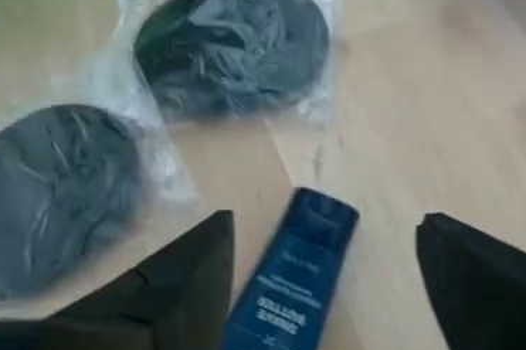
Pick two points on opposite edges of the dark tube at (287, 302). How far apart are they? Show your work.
Physical span ≈ 3.2 cm
Endpoints: (243, 290), (326, 314)
Span in pixels = sqrt((326 - 243)^2 + (314 - 290)^2) = 86 px
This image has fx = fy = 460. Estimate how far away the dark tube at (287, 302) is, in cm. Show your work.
Depth = focal length * physical span / span in pixels = 460 * 3.2 / 86 = 17.1 cm
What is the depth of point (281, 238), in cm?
17.6
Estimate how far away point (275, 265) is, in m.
0.172
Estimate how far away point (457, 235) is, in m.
0.089
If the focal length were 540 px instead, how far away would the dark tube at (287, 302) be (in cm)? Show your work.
Depth = focal length * physical span / span in pixels = 540 * 3.2 / 86 = 20.1 cm
